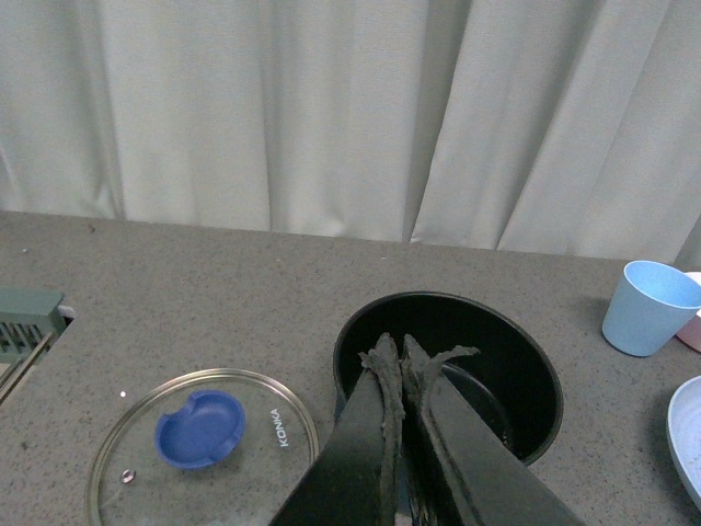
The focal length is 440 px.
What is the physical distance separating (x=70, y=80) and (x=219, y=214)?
228 millimetres

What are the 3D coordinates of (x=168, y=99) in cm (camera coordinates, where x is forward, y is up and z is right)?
(51.1, 20.1, -21.4)

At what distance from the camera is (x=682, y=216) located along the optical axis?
1.935ft

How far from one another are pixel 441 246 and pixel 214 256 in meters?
0.311

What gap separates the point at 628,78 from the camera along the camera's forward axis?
18.50 inches

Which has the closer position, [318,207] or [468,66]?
[468,66]

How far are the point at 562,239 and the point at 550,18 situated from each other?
0.932 feet

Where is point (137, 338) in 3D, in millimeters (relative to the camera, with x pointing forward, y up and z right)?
(440, -69, -215)

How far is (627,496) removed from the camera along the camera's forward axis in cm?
34.4

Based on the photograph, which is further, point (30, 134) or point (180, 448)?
point (30, 134)

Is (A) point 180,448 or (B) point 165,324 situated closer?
(A) point 180,448

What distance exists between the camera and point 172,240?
581 mm

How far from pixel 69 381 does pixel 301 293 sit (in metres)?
0.244

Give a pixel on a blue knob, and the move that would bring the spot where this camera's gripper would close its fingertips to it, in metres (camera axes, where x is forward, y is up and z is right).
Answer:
[202, 431], offset (0.208, -0.096, -0.116)

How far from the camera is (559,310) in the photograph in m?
0.529

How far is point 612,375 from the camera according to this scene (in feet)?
1.475

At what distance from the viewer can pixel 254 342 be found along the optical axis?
0.447 metres

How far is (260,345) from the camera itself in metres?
0.444
